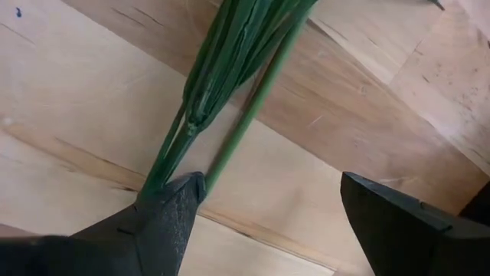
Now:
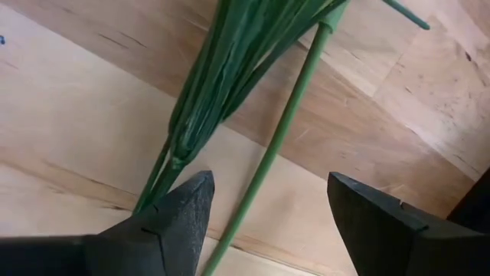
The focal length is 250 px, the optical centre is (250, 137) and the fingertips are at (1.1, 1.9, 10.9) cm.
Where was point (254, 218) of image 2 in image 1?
[264, 206]
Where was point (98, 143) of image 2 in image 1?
[110, 122]
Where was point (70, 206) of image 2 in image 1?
[80, 186]
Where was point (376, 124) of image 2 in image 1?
[391, 113]
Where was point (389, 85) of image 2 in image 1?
[406, 73]
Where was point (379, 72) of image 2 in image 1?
[396, 59]
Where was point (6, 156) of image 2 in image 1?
[19, 131]
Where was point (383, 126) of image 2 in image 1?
[399, 115]
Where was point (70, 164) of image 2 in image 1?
[82, 143]
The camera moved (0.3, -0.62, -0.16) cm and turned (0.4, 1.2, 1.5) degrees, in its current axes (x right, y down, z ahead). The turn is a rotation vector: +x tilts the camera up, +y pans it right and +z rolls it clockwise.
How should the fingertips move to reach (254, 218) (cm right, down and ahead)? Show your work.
In image 1: (264, 206)
Lens distortion: small
Corrected for the turn = (264, 206) rotated by (-0.4, -1.2, -1.5) degrees = (261, 207)
Disparity in y = 207 - 218 = -11 px
Pixels from centre = 207 - 137 = 70 px
Depth = (focal length * move down - pixels from centre * move ahead) / disparity = (250 * (-0.62) - 70 * (-0.16)) / (-11) = (-155 - (-11.2)) / (-11) = -143.8 / (-11) = 13.1 cm
Right of the camera = (x - centre x) * depth / focal length = (254 - 250) * 13.1 / 250 = 0.2 cm
Down from the camera = (y - centre y) * depth / focal length = (218 - 137) * 13.1 / 250 = 4.2 cm
Offset = (right, down, depth) - fingertips = (0.2, 4.2, 13.1) - (1.1, 1.9, 10.9) = (-0.9, 2.3, 2.2) cm
Would closing now pinch that exact spot? no
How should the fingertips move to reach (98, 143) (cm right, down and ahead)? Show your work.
In image 1: (110, 122)
Lens distortion: small
Corrected for the turn = (110, 122) rotated by (-0.4, -1.2, -1.5) degrees = (103, 127)
Disparity in y = 127 - 143 = -16 px
Pixels from centre = 127 - 137 = -10 px
Depth = (focal length * move down - pixels from centre * move ahead) / disparity = (250 * (-0.62) - (-10) * (-0.16)) / (-16) = (-155 - 1.6) / (-16) = -156.6 / (-16) = 9.8 cm
Right of the camera = (x - centre x) * depth / focal length = (98 - 250) * 9.8 / 250 = -6.0 cm
Down from the camera = (y - centre y) * depth / focal length = (143 - 137) * 9.8 / 250 = 0.2 cm
Offset = (right, down, depth) - fingertips = (-6.0, 0.2, 9.8) - (1.1, 1.9, 10.9) = (-7.1, -1.7, -1.1) cm
Would closing now pinch that exact spot? no
